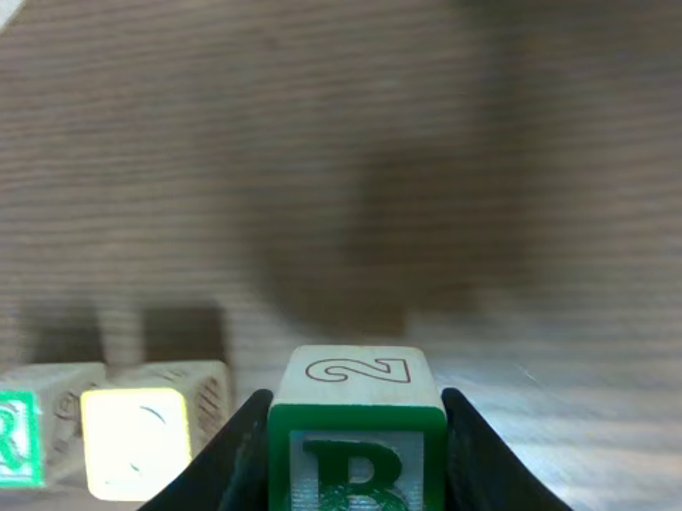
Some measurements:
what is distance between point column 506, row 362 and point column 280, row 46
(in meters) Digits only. 0.119
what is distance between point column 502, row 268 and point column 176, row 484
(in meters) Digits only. 0.105
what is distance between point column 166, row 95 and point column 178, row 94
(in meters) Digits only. 0.004
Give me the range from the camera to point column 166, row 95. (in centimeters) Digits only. 15.0
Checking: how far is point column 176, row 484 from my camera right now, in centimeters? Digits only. 6.1
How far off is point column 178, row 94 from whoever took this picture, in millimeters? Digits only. 150
